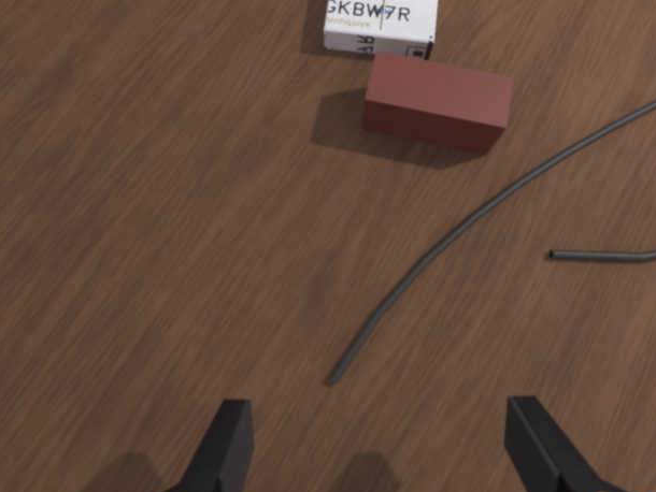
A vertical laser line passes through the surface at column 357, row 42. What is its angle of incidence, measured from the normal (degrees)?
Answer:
90 degrees
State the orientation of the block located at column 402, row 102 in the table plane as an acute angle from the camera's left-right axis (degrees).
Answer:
13 degrees
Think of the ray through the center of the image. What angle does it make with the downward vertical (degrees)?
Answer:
14 degrees
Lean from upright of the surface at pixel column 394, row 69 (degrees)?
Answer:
90 degrees
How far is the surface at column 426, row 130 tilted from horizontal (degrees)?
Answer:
90 degrees
